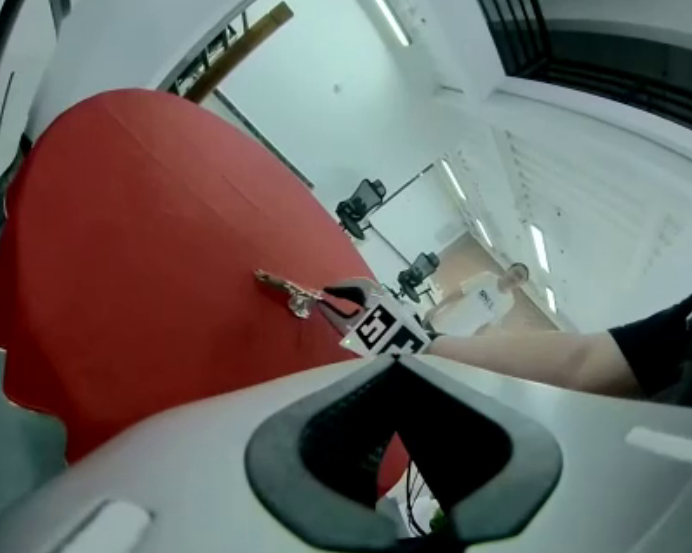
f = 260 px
Find the depth of pixel [306, 167]. A rough figure will do. around 3.6m
am i right that pixel [364, 103] is further from camera than pixel [235, 179]
Yes or no? yes
What's the distance between pixel [435, 127] and pixel [235, 179]? A rough figure will do. around 3.8m
Tell me which of pixel [498, 296] and pixel [412, 120] is more distant from the lens. pixel [412, 120]
